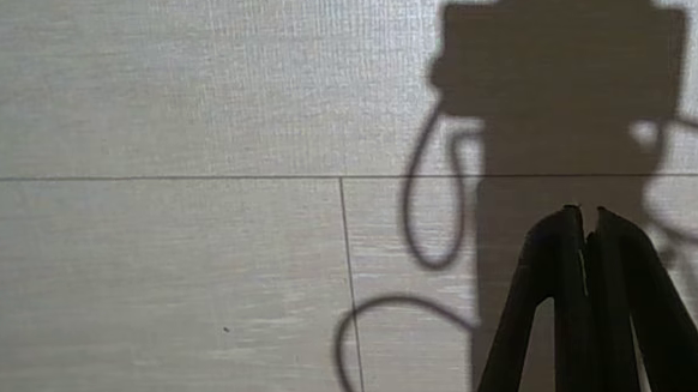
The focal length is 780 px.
please estimate depth for the point at column 251, row 125
Reply in plain English. Roughly 0.459 m.
i need the depth for the point at column 62, row 44
Reply in plain English. Depth: 0.469 m.
How far is the point at column 4, row 80 from me, looking through this camera? Reply in plain English. 0.484 m or so.
Depth reading at the point at column 256, row 152? Reply in plain English. Depth: 0.464 m.
Is the point at column 447, row 54 located more distant from the camera compared to the point at column 132, row 210? No
Can you measure the point at column 251, row 125 to the point at column 4, row 80? Reply in plain English. Close to 0.137 m.
how far away is the point at column 160, row 54 from the camera in this shot
Reply in plain English. Somewhere near 0.458 m.
